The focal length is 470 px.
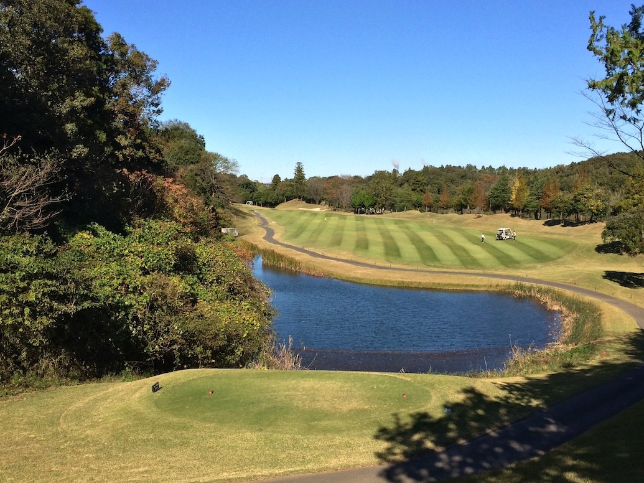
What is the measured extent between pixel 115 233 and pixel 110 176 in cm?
469

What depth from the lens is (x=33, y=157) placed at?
19.0 m

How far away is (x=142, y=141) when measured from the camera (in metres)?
36.6

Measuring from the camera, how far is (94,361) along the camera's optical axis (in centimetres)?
1822

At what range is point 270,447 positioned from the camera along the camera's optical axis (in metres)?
10.6

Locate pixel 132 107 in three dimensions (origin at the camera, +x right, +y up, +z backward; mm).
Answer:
(-13887, 9830, -34783)

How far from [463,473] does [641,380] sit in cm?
1119

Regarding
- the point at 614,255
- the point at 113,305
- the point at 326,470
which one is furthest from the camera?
the point at 614,255

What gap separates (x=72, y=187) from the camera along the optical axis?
23.6 meters

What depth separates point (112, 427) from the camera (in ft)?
38.3

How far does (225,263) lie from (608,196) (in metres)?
67.9

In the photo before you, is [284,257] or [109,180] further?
[284,257]

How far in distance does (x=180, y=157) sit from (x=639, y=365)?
195ft

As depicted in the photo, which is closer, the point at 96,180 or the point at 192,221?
the point at 96,180

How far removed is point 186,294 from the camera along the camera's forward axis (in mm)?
19592

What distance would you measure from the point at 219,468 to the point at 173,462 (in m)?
1.01

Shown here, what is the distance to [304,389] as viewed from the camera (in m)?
13.8

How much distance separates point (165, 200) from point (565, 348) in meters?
26.0

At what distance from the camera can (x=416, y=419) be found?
1222 cm

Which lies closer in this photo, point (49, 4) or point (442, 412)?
point (442, 412)

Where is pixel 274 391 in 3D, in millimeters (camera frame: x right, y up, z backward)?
(-1334, -4248, -13591)

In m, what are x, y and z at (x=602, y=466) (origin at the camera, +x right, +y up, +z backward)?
(5.60, -4.48, -9.48)

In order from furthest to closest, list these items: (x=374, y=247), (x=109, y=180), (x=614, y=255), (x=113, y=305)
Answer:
(x=374, y=247)
(x=614, y=255)
(x=109, y=180)
(x=113, y=305)
